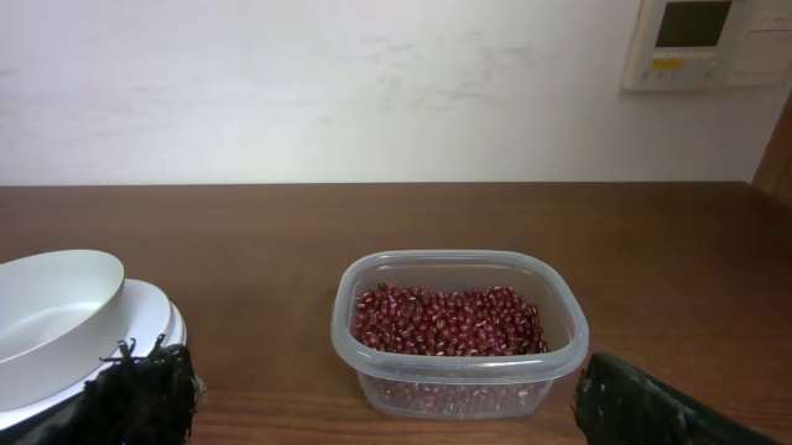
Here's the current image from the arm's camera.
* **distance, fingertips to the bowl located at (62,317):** 12.9 inches
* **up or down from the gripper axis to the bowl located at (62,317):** down
